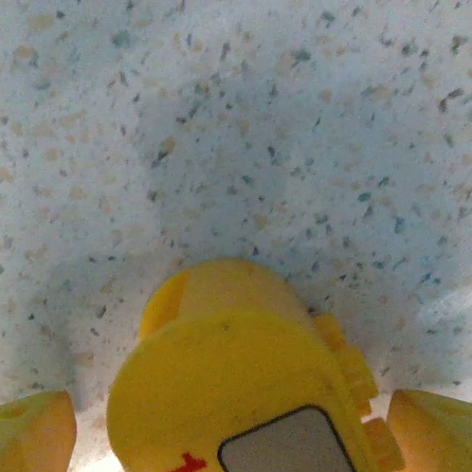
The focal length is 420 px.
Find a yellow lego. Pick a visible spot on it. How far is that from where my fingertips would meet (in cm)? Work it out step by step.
Where the fingertips would meet: at (229, 412), depth ~ 9.3 cm
Yellow lego: at (239, 396), depth ~ 6.3 cm
Ahead = object depth - fingertip depth = 6.3 - 9.3 = -3.0 cm
Right of the fingertips ~ 0.1 cm
Down from the fingertips ~ -1.4 cm
Total distance = sqrt(ahead**2 + right**2 + down**2) = sqrt((-3.0)**2 + 0.1**2 + (-1.4)**2) = 3.3 cm
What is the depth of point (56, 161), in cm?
8.4
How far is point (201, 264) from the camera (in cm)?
8.9
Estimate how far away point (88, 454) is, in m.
0.101
